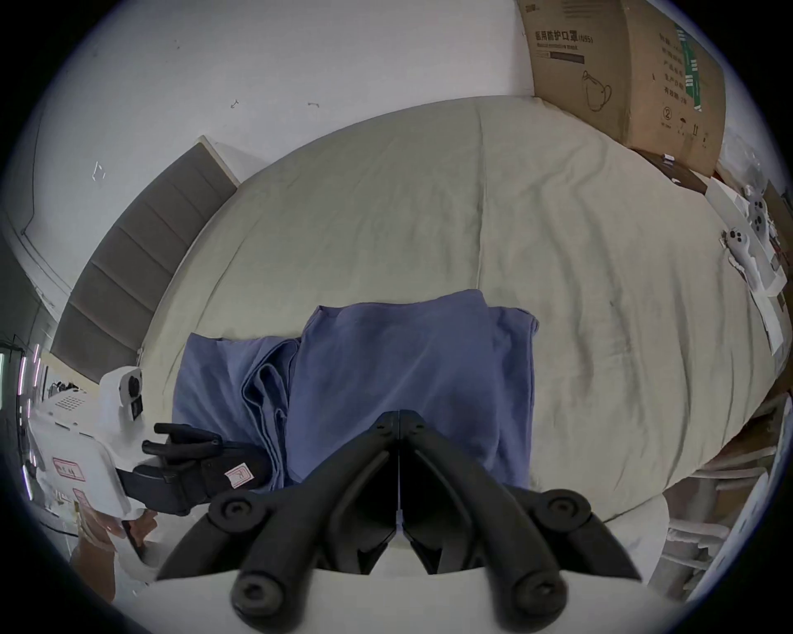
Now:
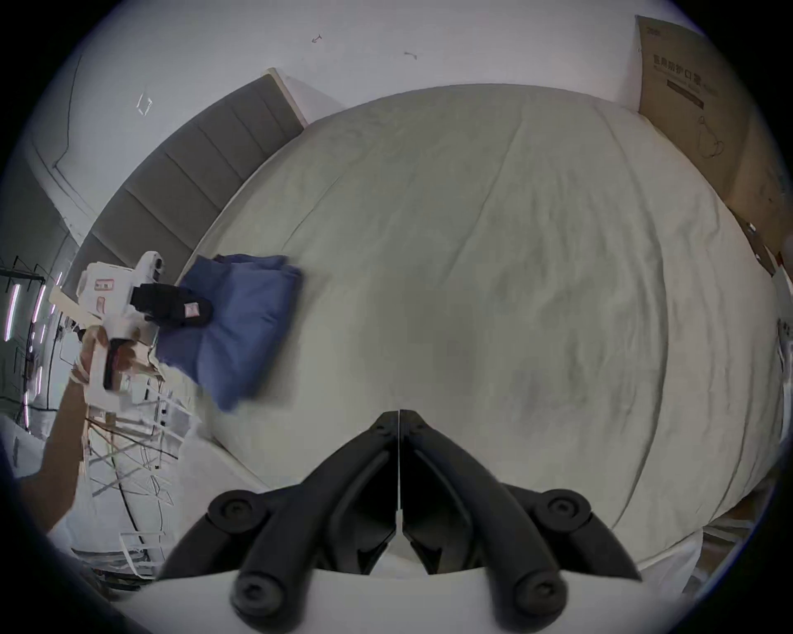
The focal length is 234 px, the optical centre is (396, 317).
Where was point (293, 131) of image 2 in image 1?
[228, 193]
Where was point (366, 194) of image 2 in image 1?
[257, 247]
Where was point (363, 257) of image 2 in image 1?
[248, 297]
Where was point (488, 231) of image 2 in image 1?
[320, 255]
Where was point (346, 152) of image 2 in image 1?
[255, 211]
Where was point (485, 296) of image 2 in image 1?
[307, 305]
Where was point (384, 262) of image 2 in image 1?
[257, 297]
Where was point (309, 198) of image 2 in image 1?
[226, 257]
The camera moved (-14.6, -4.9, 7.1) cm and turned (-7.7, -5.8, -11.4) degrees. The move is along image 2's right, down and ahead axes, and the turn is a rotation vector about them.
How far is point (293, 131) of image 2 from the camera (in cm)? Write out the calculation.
In image 1: (228, 193)
Lens distortion: too large to triangulate
Depth ≈ 76.7 cm
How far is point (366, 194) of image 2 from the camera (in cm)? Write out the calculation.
In image 1: (257, 247)
Lens distortion: too large to triangulate
Depth ≈ 31.8 cm
